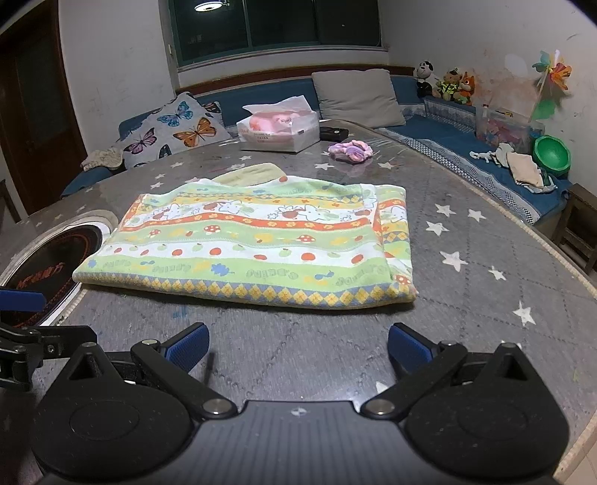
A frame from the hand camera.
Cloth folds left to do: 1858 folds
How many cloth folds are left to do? There are 1858 folds left to do.
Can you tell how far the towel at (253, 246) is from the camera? About 209 millimetres from the camera.
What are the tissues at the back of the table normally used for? Wiping hands, faces or spills
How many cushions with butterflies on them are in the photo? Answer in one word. One
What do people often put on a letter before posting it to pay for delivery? A postage stamp
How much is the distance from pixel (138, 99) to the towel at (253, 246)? 1994 millimetres or so.
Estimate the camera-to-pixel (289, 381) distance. Around 141 millimetres.
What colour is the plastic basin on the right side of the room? The plastic basin is green.
